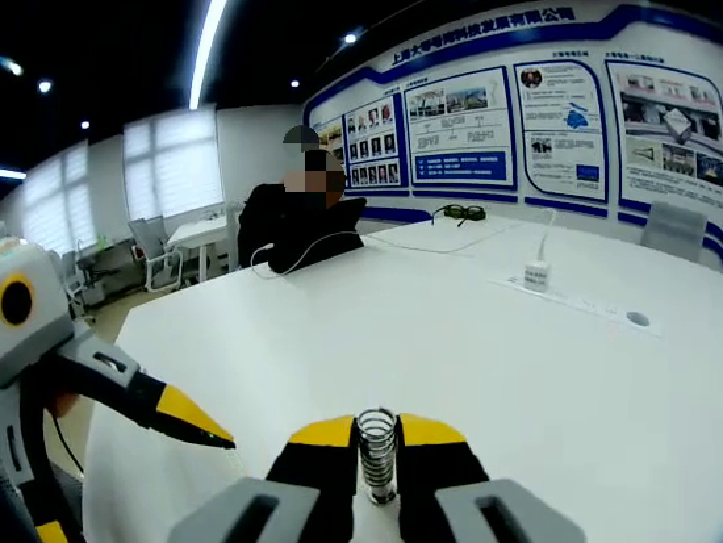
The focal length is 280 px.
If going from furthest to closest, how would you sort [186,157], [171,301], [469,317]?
[186,157]
[171,301]
[469,317]

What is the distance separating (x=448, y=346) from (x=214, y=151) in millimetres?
4686

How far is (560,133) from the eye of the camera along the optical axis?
4.643 ft

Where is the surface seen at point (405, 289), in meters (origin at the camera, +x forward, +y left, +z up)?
(0.405, -0.065, -0.027)

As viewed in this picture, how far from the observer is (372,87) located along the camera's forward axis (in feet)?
9.170

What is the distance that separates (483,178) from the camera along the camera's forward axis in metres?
2.128

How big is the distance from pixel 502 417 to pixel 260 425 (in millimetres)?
185

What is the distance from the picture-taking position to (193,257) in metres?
2.046

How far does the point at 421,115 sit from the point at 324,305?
2.676 metres

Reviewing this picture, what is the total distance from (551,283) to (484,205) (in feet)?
6.850

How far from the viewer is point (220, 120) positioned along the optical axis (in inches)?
142.10

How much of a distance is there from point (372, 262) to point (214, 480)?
46.5 cm

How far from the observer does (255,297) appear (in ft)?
1.432

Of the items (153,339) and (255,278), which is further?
(255,278)

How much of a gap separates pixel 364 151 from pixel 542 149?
222.3cm

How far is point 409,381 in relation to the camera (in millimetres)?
219

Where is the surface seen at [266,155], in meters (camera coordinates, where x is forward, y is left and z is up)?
(4.208, 1.626, 1.964)

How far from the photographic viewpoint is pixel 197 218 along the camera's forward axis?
3.775 meters

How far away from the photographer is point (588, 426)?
0.414 feet

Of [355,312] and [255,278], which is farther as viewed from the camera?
[255,278]

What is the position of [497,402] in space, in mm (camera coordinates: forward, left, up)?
(177, -104, -101)

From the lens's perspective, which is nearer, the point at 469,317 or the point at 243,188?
the point at 469,317

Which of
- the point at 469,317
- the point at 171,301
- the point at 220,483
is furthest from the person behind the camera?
the point at 171,301
